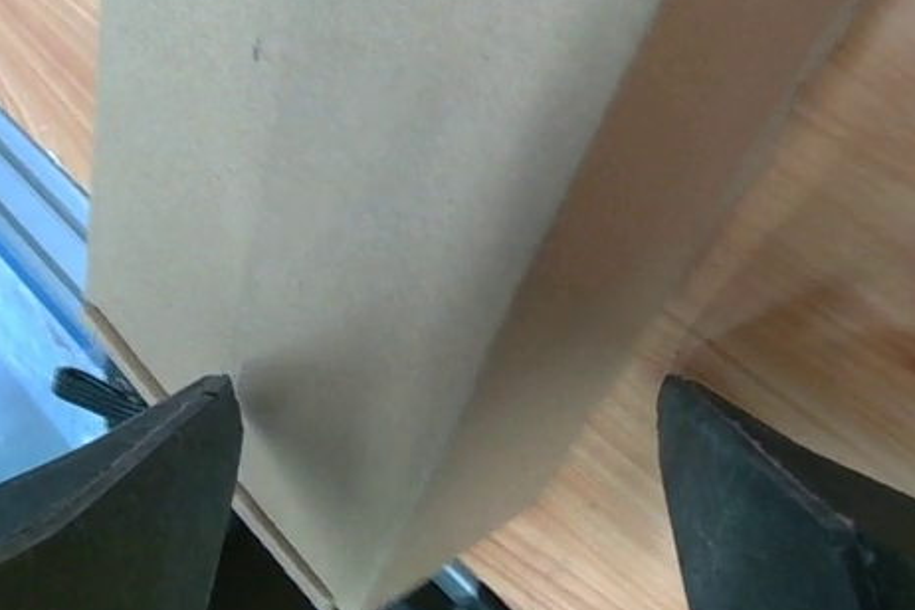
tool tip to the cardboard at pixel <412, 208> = 4.9 centimeters
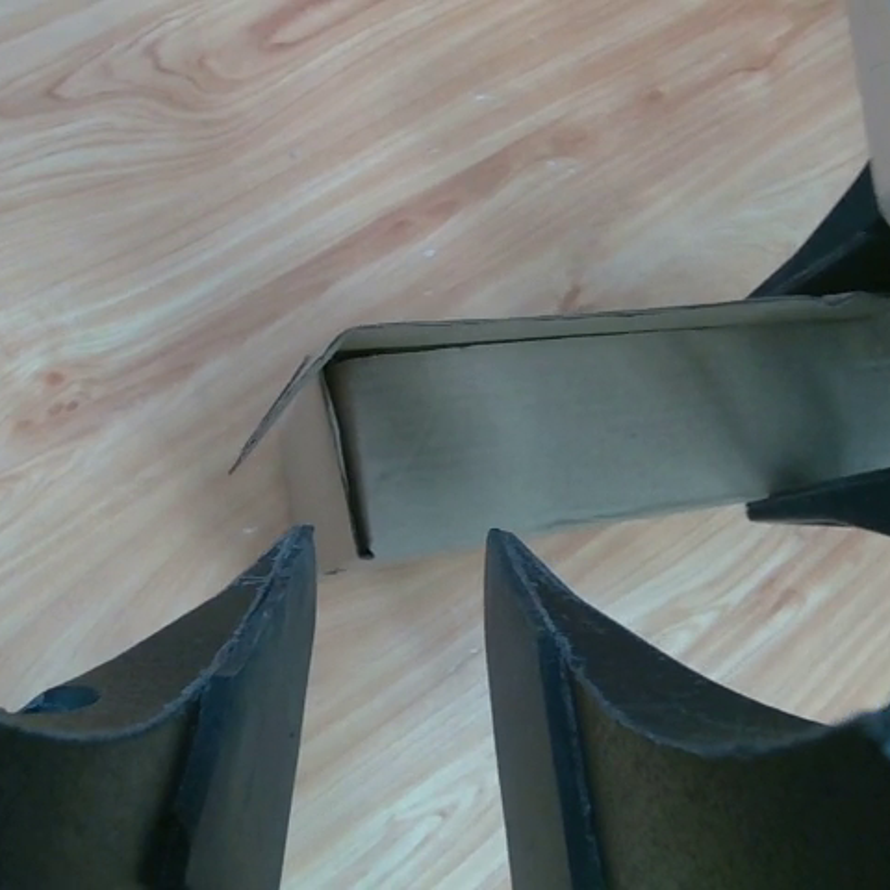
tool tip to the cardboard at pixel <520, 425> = 6.1 centimeters
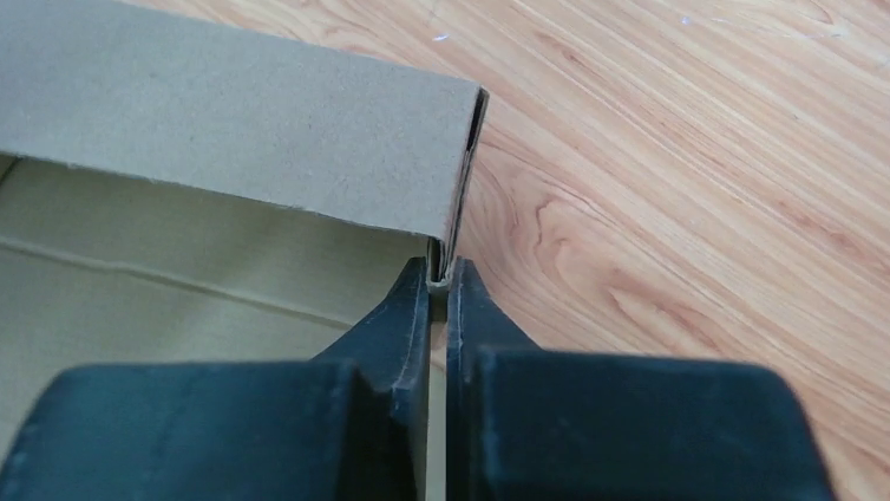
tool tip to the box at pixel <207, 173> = 6.4 centimeters
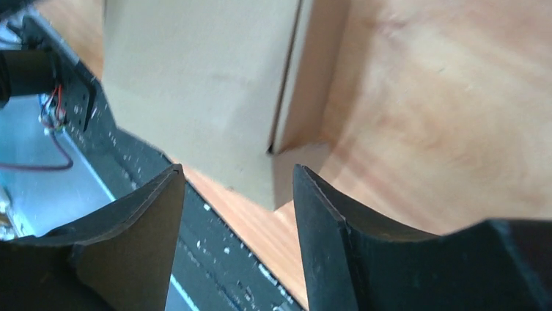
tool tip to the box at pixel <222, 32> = 7.8 centimeters
